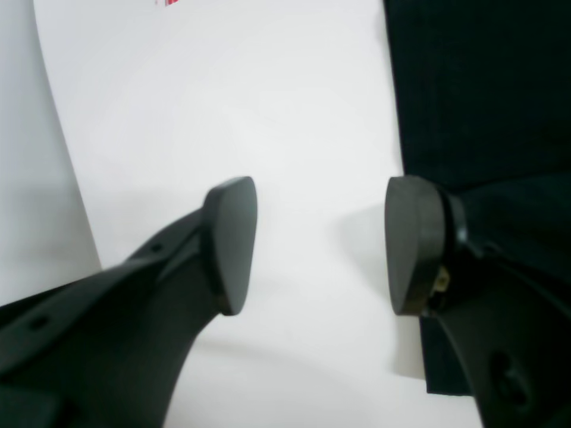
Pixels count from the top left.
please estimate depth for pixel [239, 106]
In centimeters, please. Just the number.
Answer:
23.3
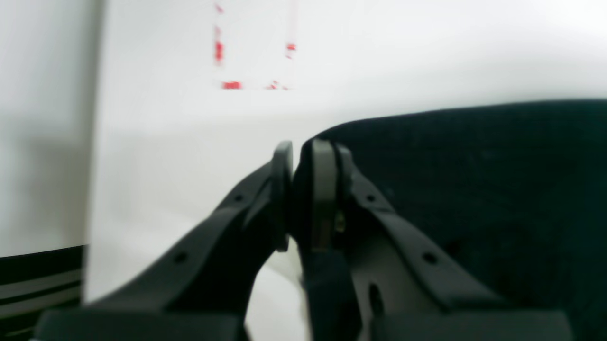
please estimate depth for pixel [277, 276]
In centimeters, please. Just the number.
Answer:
23.9
